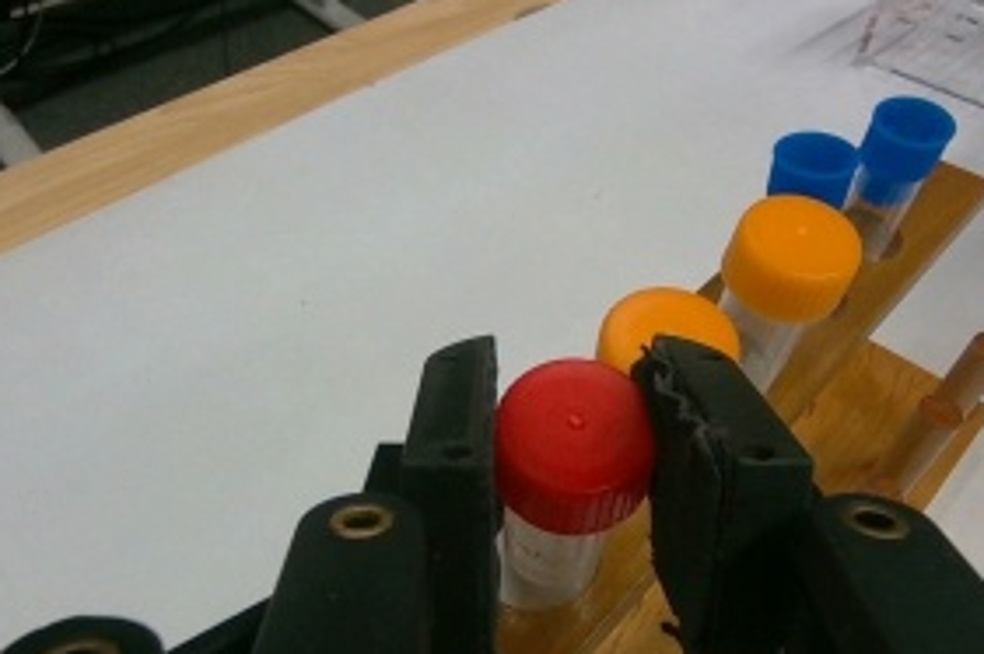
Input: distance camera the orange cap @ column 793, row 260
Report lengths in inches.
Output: ~4.9 inches
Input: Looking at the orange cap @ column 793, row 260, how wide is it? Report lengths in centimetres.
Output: ~2.0 centimetres
